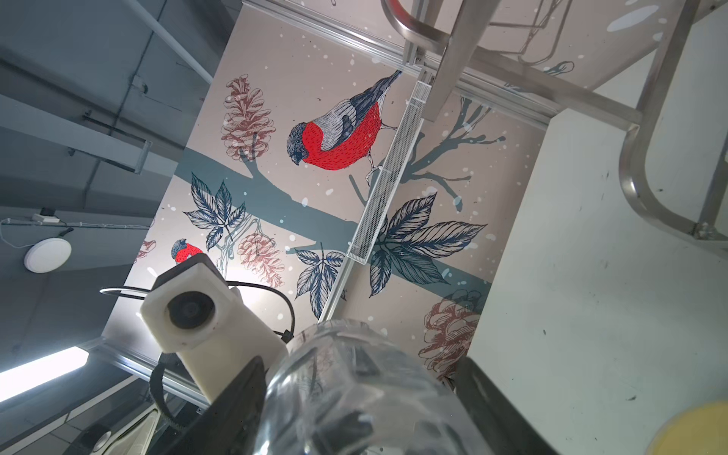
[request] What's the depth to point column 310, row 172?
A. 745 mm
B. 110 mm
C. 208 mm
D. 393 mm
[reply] A. 745 mm
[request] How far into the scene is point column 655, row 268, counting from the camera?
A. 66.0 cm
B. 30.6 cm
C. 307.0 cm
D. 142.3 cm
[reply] B. 30.6 cm
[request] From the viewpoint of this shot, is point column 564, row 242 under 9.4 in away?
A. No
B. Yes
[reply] A. No
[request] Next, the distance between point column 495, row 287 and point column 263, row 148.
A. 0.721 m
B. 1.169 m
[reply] A. 0.721 m
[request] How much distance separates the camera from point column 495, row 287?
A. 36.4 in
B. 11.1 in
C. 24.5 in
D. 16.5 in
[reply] C. 24.5 in
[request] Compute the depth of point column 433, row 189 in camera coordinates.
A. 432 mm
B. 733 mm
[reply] B. 733 mm
